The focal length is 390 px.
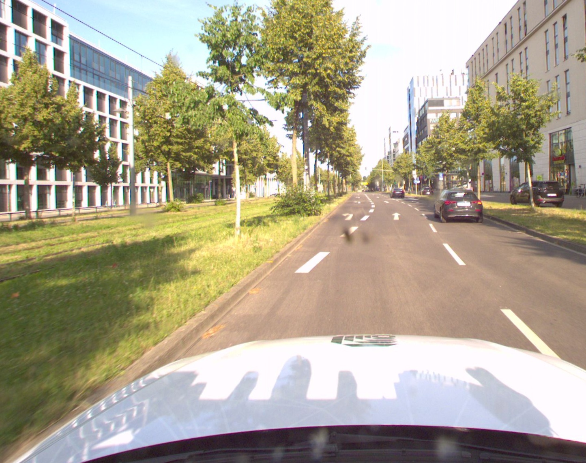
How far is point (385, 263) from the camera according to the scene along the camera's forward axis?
26.4 ft

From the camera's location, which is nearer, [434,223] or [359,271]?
[359,271]

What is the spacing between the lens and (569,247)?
894cm

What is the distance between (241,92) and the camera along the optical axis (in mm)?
10773

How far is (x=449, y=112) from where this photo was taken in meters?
35.7

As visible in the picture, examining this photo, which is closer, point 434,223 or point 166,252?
point 166,252

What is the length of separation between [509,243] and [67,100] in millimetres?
33341

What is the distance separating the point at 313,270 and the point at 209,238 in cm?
491

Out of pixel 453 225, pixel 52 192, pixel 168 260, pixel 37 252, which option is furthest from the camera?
pixel 52 192

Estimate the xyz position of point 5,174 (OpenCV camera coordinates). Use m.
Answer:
(-30.16, -6.35, 47.72)

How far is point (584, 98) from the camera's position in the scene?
3222 centimetres

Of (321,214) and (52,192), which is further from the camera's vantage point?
(52,192)

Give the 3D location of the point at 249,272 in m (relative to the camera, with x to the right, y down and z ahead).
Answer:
(-0.65, 0.65, 6.92)

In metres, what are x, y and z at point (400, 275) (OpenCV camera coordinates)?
(1.92, 0.77, 6.76)

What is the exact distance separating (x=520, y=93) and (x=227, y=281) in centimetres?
1822

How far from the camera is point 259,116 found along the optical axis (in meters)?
10.2

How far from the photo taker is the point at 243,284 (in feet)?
20.1

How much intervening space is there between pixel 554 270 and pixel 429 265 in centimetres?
226

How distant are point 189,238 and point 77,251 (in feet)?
9.55

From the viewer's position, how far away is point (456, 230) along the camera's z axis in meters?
13.3

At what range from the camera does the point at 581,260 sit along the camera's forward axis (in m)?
7.34

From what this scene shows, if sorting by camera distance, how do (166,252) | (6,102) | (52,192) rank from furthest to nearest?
1. (52,192)
2. (6,102)
3. (166,252)

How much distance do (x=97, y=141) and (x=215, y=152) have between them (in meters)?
19.8
